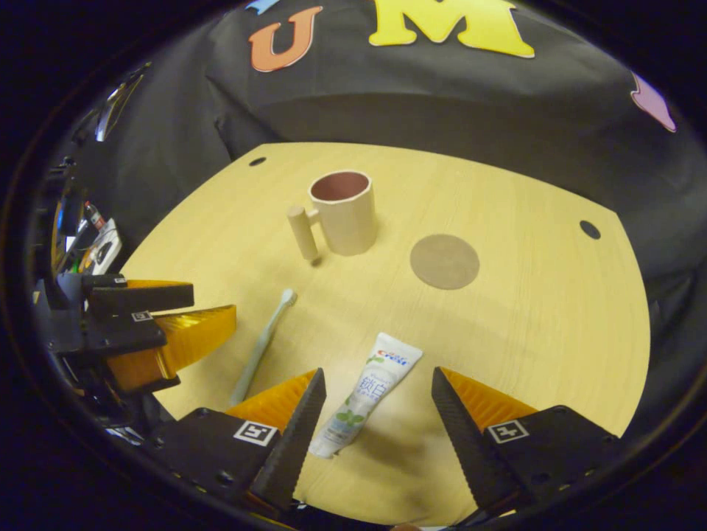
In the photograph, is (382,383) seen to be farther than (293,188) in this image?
No

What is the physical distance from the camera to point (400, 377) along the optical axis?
0.682ft

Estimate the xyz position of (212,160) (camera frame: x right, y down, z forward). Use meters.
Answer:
(-0.523, -0.427, 0.657)

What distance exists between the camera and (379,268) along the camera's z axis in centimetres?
32.5

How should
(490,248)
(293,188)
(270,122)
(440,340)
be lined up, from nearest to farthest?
(440,340) < (490,248) < (293,188) < (270,122)

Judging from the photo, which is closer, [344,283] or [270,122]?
[344,283]

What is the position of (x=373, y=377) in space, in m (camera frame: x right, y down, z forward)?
(0.017, 0.122, 0.200)

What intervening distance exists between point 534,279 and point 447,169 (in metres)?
0.34

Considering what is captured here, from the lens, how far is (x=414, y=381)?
0.22m

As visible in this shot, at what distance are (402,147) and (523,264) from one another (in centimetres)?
48.4

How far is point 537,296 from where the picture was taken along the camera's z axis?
0.813 ft

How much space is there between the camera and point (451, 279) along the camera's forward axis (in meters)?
0.29

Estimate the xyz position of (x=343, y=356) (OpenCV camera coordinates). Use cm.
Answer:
(-1.4, 12.0, 25.4)

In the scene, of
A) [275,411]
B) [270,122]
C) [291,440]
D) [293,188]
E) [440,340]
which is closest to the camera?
[291,440]

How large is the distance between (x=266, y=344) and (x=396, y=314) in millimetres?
173

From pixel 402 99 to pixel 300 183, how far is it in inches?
13.69

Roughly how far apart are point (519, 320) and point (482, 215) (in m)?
0.22

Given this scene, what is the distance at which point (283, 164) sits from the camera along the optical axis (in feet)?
2.02

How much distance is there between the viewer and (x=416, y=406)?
0.658 feet

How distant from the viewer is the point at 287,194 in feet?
1.62

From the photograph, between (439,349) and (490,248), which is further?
(490,248)

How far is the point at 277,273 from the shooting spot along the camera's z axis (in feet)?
1.15

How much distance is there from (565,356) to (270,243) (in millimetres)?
502
